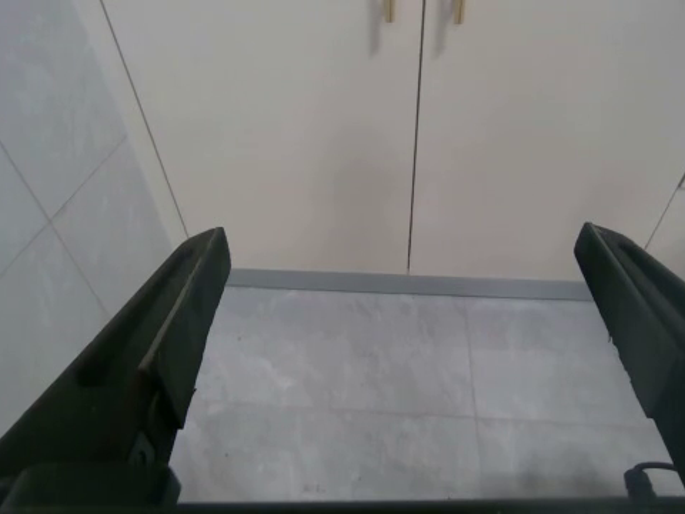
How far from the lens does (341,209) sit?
2.707 ft

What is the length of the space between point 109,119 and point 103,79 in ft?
0.183

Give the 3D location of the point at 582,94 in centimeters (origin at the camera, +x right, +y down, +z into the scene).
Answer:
(33.7, -22.7, 63.2)

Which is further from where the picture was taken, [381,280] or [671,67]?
[381,280]

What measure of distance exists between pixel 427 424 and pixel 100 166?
665 millimetres

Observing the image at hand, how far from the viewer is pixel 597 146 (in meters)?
0.682

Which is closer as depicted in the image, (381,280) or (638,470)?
(638,470)

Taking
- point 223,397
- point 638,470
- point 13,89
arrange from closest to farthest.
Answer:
1. point 13,89
2. point 638,470
3. point 223,397

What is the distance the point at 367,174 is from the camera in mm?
770

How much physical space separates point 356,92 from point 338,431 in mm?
558

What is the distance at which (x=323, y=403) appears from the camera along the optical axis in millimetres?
851

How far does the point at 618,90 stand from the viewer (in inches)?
24.44

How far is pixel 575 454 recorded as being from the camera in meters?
0.745

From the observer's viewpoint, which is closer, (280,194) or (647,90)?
(647,90)

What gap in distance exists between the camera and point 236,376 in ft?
2.967

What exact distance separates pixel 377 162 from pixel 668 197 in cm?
48.3

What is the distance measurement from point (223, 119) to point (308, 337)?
461mm

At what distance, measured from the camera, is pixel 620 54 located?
1.934 feet

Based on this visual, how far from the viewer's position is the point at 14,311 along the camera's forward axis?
55.6cm

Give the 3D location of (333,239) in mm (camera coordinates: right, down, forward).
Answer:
(-15, -33, 876)

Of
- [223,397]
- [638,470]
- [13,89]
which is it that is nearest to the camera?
[13,89]

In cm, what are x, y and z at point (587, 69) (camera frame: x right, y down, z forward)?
(33.1, -25.3, 60.7)

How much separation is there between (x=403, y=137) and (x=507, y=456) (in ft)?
1.794
